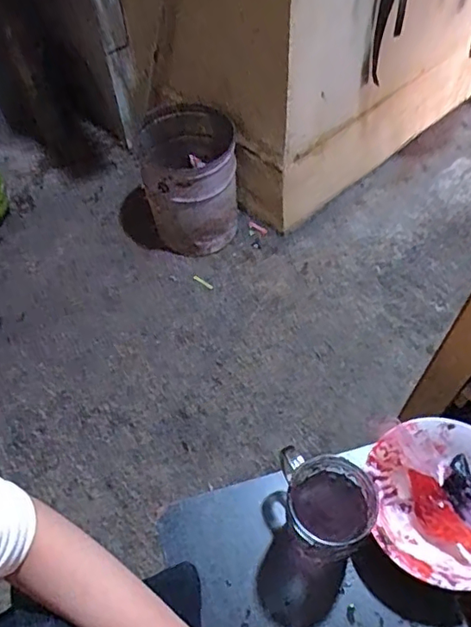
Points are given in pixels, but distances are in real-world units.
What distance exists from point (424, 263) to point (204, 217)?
69.0 centimetres

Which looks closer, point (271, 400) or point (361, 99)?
point (271, 400)

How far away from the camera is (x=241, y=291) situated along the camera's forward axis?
1594 mm

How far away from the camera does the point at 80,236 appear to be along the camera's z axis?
166.9cm

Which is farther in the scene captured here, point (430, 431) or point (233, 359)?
point (233, 359)

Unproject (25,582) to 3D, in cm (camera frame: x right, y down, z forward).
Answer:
(-14.2, 18.2, 35.4)

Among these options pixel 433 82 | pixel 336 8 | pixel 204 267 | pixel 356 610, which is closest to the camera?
pixel 356 610

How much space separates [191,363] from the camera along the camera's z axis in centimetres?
146.4

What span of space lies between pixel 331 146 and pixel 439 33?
48.2 cm

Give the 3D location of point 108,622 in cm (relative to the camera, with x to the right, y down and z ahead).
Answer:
(-8.8, 21.4, 36.4)

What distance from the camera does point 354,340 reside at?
1.484 m

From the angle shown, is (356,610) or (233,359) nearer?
(356,610)

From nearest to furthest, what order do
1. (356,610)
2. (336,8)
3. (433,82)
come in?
(356,610)
(336,8)
(433,82)

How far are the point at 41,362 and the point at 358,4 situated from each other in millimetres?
1250

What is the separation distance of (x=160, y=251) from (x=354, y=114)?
734 millimetres

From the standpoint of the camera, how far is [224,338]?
1513 millimetres

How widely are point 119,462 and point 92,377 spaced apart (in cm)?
24.8

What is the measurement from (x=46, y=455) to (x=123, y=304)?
46.7cm

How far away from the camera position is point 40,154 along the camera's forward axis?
1.951 m

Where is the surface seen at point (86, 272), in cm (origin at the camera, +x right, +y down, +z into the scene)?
(-43.6, -12.0, 156.5)

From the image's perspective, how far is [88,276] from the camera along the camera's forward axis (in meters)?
1.555

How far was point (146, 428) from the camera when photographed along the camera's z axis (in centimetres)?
136.0

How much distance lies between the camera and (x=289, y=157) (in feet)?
5.091
